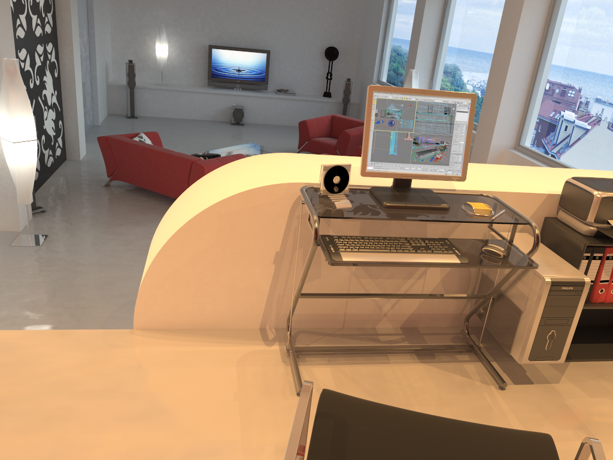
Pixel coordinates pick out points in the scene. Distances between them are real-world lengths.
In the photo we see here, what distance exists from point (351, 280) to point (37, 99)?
5773 mm

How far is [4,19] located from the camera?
197 inches

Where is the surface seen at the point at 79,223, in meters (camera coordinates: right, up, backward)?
(-2.54, 0.08, -5.95)

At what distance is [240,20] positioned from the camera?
1172 centimetres

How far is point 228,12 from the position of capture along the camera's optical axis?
1162 centimetres

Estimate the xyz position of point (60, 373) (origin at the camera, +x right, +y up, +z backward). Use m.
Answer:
(-0.98, -0.57, -2.11)

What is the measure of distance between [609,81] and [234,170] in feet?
12.8

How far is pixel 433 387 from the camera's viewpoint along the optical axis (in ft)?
7.41

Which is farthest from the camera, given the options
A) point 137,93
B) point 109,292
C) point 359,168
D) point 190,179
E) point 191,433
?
point 137,93

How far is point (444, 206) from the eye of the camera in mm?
2150

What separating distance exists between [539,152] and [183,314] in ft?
15.3

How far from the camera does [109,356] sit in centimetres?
224

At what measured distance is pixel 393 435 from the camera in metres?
1.33

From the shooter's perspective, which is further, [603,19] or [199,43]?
[199,43]

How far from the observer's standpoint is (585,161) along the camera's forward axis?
5.03 m

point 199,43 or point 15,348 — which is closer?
point 15,348

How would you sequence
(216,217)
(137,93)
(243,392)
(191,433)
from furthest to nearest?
(137,93)
(216,217)
(243,392)
(191,433)

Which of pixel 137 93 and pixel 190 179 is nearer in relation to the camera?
pixel 190 179

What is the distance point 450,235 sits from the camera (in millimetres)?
2516

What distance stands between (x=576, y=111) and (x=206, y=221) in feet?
14.3

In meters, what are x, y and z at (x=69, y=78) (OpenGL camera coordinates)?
(-3.42, 2.18, -7.67)

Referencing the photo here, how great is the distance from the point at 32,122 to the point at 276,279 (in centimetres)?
370

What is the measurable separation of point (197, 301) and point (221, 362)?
0.32 metres
